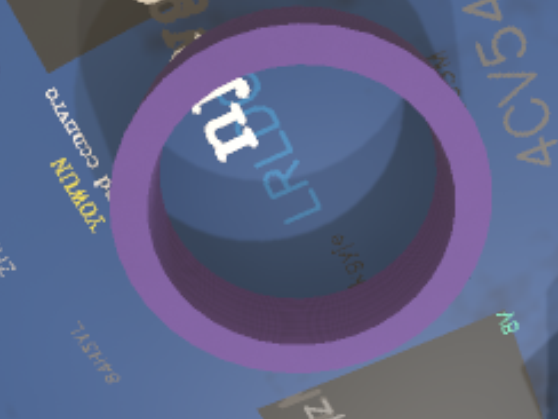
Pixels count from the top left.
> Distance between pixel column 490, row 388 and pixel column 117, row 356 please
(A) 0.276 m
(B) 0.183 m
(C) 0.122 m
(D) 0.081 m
C
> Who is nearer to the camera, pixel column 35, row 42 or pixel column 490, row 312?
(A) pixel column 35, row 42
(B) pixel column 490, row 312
A
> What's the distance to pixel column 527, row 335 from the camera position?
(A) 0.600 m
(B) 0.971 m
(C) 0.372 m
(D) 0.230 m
D
